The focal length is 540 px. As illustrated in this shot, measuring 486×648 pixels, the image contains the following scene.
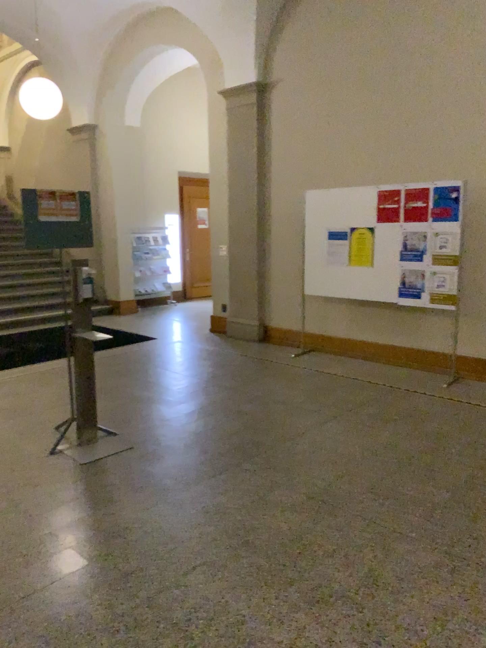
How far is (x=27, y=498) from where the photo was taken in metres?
3.12

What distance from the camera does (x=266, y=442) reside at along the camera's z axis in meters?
3.88

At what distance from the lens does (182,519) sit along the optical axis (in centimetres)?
289

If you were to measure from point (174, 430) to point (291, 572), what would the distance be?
1.86m

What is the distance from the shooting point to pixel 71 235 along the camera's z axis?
12.6 feet

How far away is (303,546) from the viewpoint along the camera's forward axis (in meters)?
2.63

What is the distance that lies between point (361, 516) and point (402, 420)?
5.01ft

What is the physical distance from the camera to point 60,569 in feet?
8.13

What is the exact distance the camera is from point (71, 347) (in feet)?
12.8

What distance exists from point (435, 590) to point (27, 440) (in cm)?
293

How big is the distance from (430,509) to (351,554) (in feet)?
2.15

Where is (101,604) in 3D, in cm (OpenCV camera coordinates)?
(-59, 120, 225)

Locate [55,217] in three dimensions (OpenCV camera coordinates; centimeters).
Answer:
(-131, -70, 381)

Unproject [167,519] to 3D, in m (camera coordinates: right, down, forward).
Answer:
(-0.40, 1.08, 2.89)

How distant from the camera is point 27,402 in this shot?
4.76 m

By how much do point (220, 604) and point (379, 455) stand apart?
5.80 ft

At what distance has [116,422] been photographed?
4.26 meters
